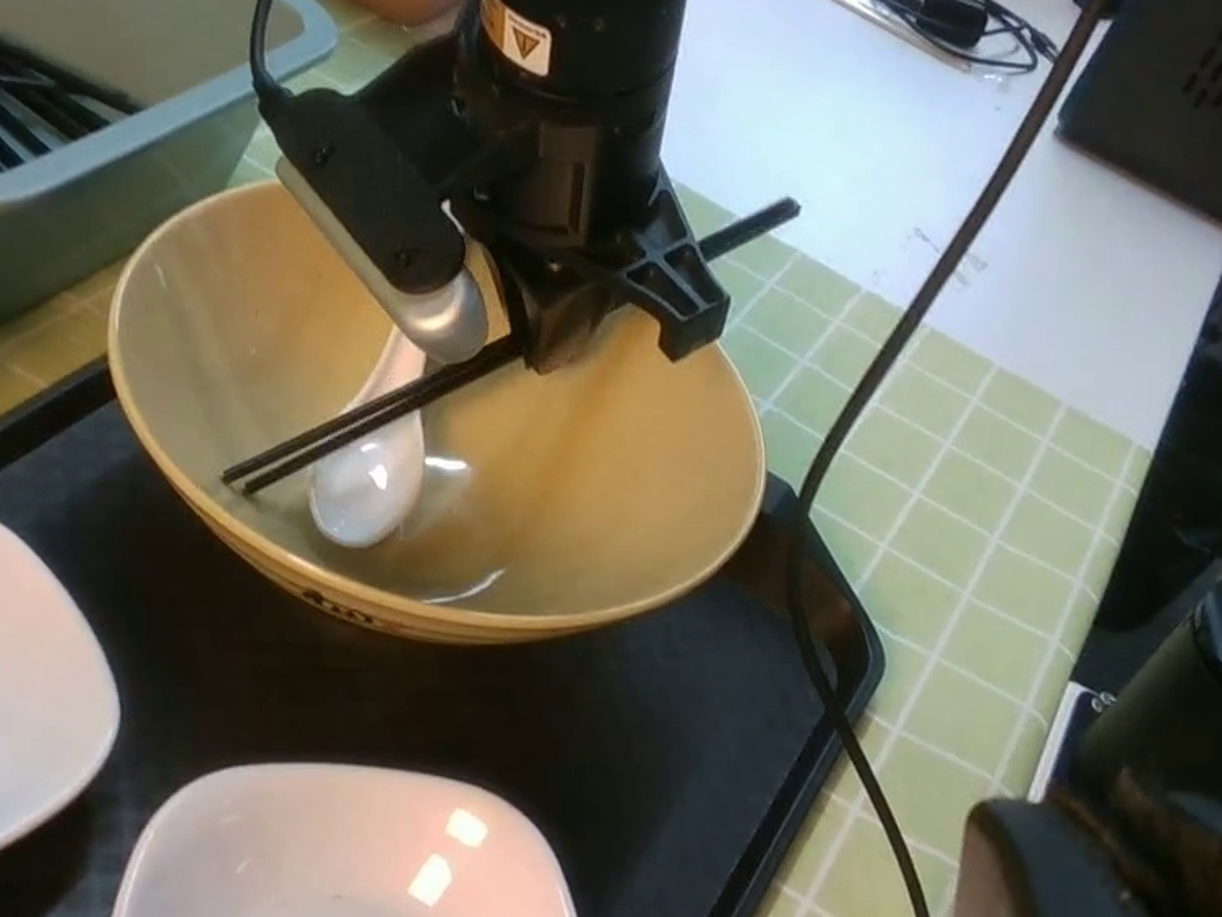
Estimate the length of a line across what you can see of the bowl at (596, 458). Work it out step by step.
True size: about 21.3 cm
Edge pixels: (108, 329), (734, 551)
Size in the image = sqrt((734 - 108)^2 + (551 - 329)^2) = 664 px
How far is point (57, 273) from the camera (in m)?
0.56
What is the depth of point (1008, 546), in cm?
64.2
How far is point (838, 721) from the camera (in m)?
0.53
